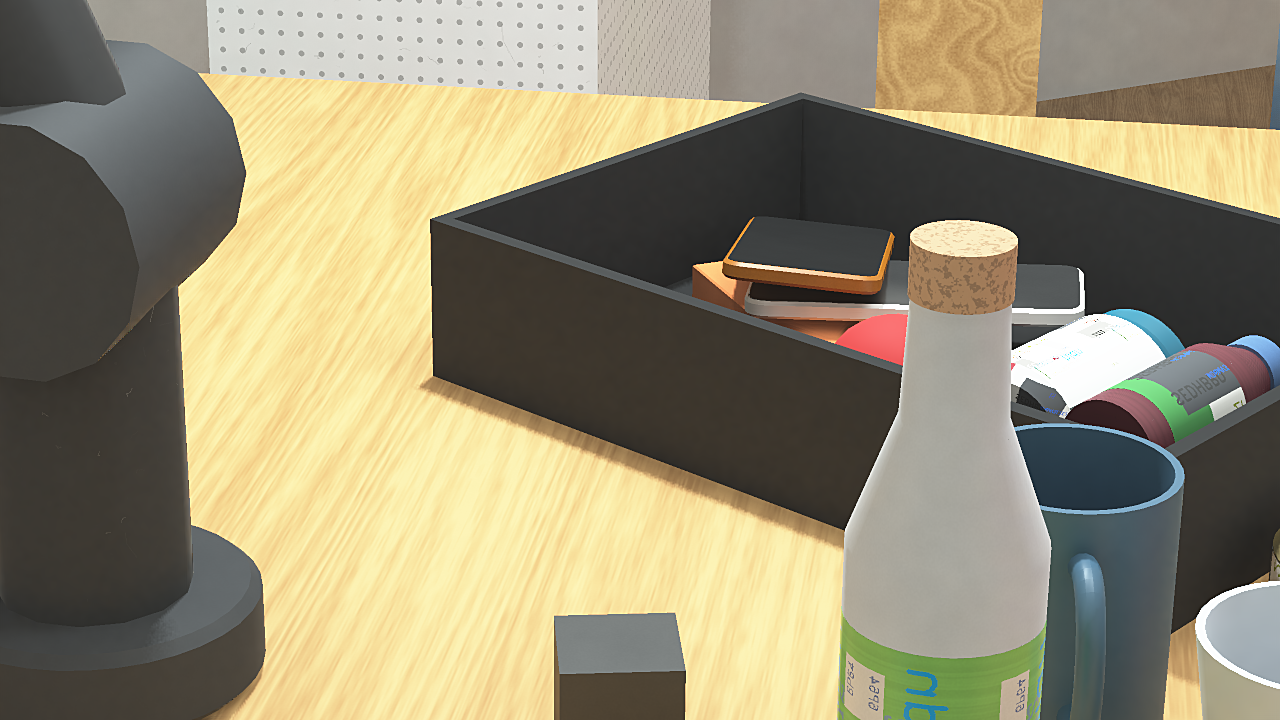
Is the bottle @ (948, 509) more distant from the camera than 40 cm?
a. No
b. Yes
b.

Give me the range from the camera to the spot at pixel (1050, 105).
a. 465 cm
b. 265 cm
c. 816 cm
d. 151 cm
a.

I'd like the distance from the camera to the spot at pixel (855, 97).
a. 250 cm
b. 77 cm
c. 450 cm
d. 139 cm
c.

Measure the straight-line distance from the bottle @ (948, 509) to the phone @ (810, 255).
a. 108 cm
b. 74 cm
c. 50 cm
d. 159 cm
c.

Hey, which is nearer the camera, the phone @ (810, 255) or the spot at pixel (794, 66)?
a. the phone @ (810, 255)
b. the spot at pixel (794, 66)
a.

